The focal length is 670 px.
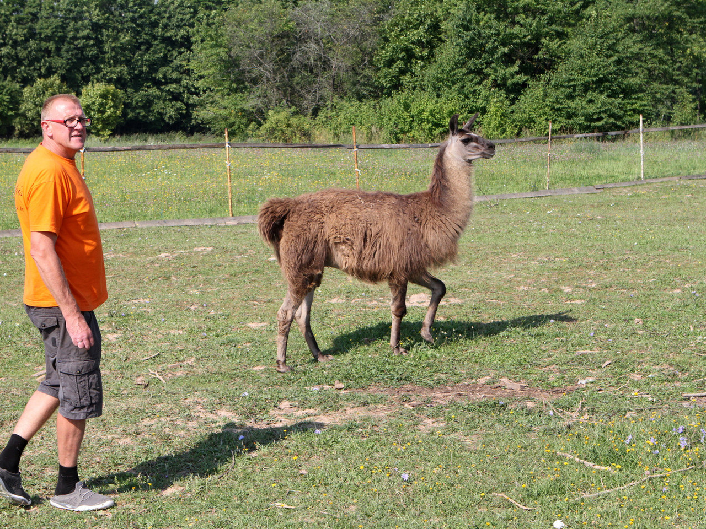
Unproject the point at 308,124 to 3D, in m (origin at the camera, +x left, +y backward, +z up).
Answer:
(2.19, -32.79, 6.90)

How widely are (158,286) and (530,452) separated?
21.1ft

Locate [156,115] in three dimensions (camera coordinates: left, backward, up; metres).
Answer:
(15.14, -51.35, 11.52)

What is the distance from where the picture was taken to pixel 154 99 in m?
51.2

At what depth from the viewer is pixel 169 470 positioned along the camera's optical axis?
4.27m

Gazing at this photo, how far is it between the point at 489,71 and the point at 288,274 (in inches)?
1255

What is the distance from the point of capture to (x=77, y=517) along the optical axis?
3.64m

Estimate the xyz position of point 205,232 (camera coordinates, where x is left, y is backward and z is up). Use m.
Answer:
(2.98, -13.44, 0.64)

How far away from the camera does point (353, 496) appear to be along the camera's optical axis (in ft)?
12.6

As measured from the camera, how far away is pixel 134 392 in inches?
221

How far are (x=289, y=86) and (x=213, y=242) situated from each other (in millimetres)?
29446

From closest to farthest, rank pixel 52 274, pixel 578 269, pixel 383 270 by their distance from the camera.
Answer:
pixel 52 274 < pixel 383 270 < pixel 578 269

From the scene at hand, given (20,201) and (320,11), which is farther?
(320,11)

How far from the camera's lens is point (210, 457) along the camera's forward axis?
14.5 feet

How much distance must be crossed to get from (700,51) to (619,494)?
41182mm

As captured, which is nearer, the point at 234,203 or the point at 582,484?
the point at 582,484

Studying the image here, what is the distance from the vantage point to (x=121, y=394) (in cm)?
558

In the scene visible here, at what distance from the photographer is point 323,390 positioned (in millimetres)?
5657

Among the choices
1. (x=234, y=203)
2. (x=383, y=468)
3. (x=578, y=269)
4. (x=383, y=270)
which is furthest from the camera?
(x=234, y=203)

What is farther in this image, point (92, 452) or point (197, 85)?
point (197, 85)

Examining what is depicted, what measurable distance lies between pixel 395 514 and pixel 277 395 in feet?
6.82

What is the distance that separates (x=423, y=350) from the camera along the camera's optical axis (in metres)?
6.54

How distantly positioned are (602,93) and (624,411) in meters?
32.0
